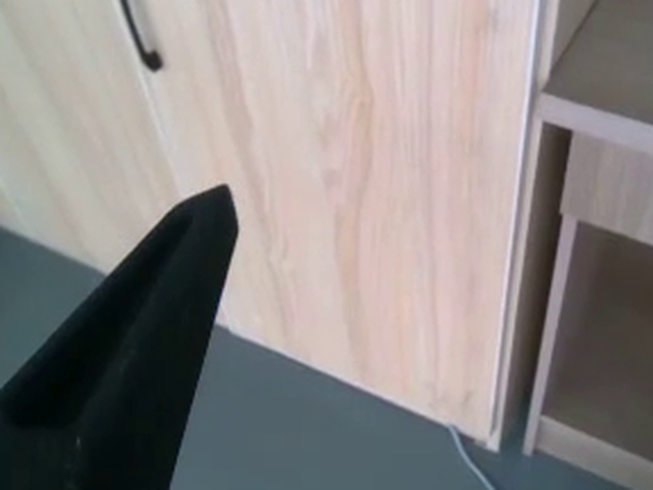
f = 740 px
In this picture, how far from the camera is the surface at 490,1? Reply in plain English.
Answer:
Roughly 536 millimetres.
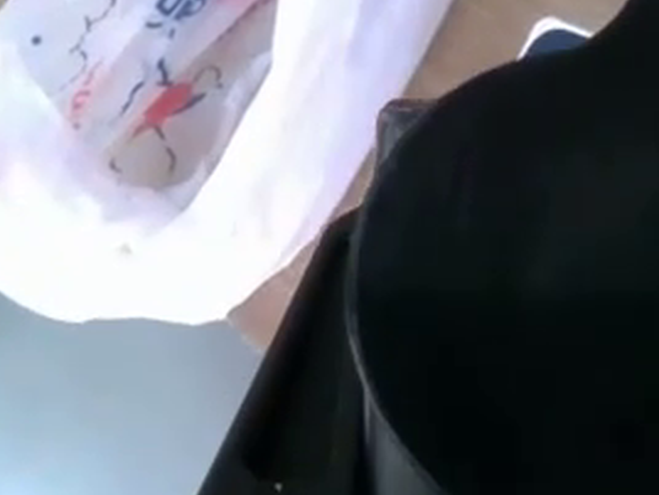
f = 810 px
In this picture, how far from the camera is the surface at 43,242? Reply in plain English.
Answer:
Roughly 401 millimetres.
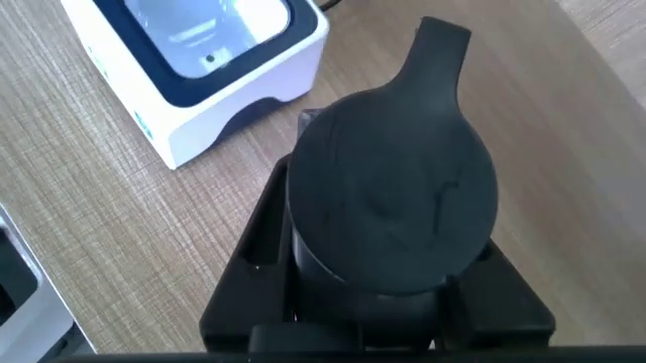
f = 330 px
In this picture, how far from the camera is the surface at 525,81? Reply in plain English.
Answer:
Roughly 273 millimetres.
